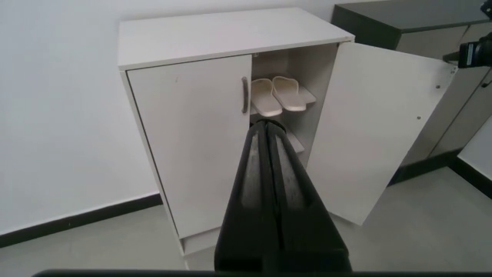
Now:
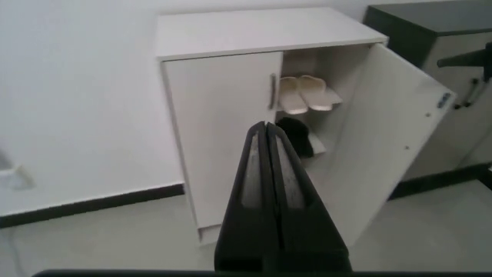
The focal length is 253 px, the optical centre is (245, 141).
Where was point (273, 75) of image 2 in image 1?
[244, 79]
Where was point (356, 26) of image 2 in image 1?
[326, 25]
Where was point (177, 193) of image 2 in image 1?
[153, 204]
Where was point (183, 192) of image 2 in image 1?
[161, 202]
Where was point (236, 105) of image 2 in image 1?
[209, 111]
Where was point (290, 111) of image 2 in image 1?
[264, 114]
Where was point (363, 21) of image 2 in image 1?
[331, 21]
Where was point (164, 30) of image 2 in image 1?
[128, 37]
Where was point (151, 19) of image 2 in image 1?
[114, 25]
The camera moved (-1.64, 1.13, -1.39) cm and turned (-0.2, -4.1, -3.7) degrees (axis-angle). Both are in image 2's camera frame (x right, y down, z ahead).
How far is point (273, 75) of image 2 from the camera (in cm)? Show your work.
Match in image 1: (244, 79)
Lens distortion: small
Corrected for the turn = (244, 79) rotated by (0.2, 4.1, 3.7) degrees = (266, 79)
Shift in x = 266 - 273 = -7 px, too small to triangulate
Depth ≈ 59.8 cm
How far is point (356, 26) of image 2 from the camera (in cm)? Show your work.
Match in image 1: (326, 25)
Lens distortion: small
Corrected for the turn = (326, 25) rotated by (0.2, 4.1, 3.7) degrees = (354, 27)
Shift in x = 354 - 356 = -2 px, too small to triangulate
Depth ≈ 66.7 cm
